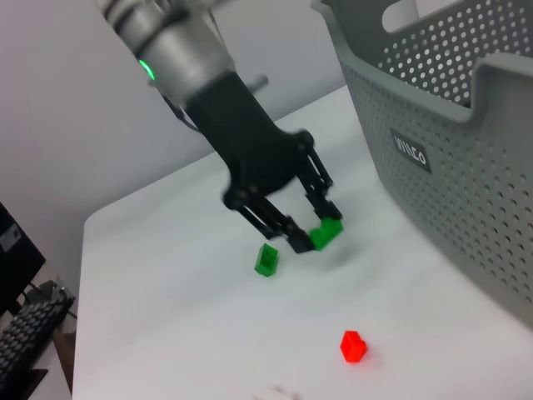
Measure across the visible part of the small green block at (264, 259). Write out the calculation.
Actual size ≈ 2.0 cm
Opposite edges: (257, 257), (276, 263)
Apparent size = sqrt((276 - 257)^2 + (263 - 257)^2) = 20 px
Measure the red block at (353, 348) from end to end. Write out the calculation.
Actual size ≈ 2.1 cm
Opposite edges: (353, 331), (353, 362)
Apparent size = 362 - 331 = 31 px
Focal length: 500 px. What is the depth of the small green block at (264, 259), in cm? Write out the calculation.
Distance = focal length * actual size / apparent size = 500 * 2.0 / 20 = 50.0 cm
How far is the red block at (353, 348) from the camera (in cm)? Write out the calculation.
Distance = focal length * actual size / apparent size = 500 * 2.1 / 31 = 33.9 cm
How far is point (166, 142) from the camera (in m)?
0.80
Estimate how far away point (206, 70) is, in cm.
36.9
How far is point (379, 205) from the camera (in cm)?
50.6
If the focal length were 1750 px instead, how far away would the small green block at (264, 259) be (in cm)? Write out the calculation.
Distance = focal length * actual size / apparent size = 1750 * 2.0 / 20 = 175.0 cm
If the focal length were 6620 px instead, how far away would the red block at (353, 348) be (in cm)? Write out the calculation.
Distance = focal length * actual size / apparent size = 6620 * 2.1 / 31 = 448.5 cm
